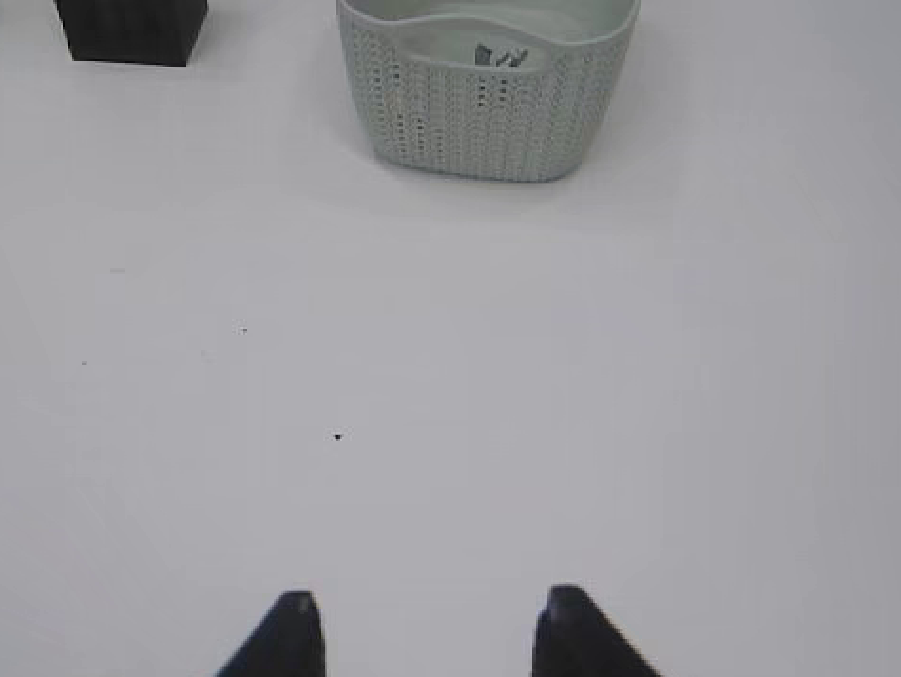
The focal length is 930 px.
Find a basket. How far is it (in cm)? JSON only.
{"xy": [485, 107], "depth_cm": 47.0}
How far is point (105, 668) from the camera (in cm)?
34.8
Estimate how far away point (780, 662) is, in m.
0.355
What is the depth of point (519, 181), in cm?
51.9
